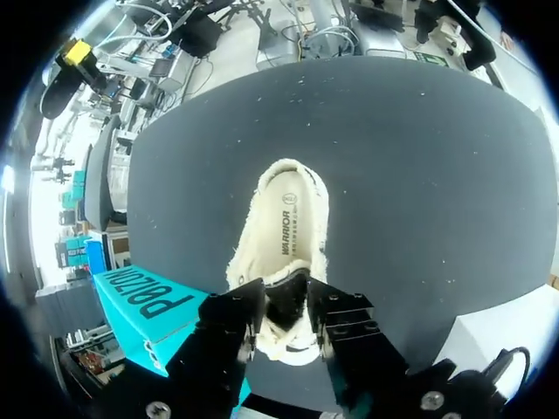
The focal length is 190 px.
What depth would a depth sensor at the camera report for pixel x=310, y=197?
A) 17 cm
B) 8 cm
A)
Would you say the shoe at pixel x=288, y=218 lies more than 39 cm from where the camera is?
A) No
B) Yes
A)
From the viewpoint of this shot, is pixel x=404, y=200 under 40 cm away?
A) Yes
B) No
A)
Pixel x=163, y=285 or pixel x=400, y=209: which one is nearer the camera?
A) pixel x=163, y=285
B) pixel x=400, y=209
B)
Okay, pixel x=274, y=269 versus pixel x=141, y=287: which one's closer to the camera?
A) pixel x=141, y=287
B) pixel x=274, y=269
B)
What depth would a depth sensor at the camera report for pixel x=350, y=209?
A) 20 cm
B) 6 cm
C) 11 cm
D) 37 cm
A)
